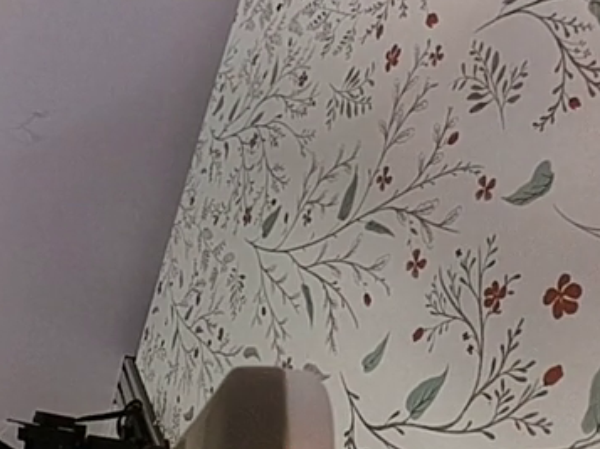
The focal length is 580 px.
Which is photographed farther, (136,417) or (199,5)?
(199,5)

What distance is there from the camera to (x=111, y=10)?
67.6 cm

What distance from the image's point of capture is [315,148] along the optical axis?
0.414 metres

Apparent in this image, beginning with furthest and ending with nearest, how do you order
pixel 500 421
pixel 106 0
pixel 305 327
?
pixel 106 0, pixel 305 327, pixel 500 421

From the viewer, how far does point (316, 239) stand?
1.253 feet

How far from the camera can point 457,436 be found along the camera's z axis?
0.755 feet

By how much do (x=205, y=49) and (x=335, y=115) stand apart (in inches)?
15.84

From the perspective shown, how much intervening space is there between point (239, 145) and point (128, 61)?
0.817 feet

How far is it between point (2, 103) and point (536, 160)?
2.098ft

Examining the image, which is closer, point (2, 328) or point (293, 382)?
point (293, 382)

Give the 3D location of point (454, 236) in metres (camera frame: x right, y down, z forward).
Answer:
(0.073, 0.006, 0.264)

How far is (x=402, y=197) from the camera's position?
1.011 ft

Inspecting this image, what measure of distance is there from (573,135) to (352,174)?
167 mm

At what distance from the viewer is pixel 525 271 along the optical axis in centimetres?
22.1

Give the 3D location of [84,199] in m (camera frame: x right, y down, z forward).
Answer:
(-0.278, -0.030, 0.707)

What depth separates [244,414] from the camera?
0.066 m

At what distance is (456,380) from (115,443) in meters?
0.436

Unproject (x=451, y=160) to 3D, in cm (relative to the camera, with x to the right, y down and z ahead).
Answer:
(7.5, -3.1, 27.8)

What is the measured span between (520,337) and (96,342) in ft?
2.148

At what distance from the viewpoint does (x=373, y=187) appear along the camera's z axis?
1.101 ft

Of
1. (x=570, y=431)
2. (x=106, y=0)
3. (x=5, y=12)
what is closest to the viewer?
(x=570, y=431)

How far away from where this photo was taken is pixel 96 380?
2.484ft

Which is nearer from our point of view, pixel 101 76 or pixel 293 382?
pixel 293 382
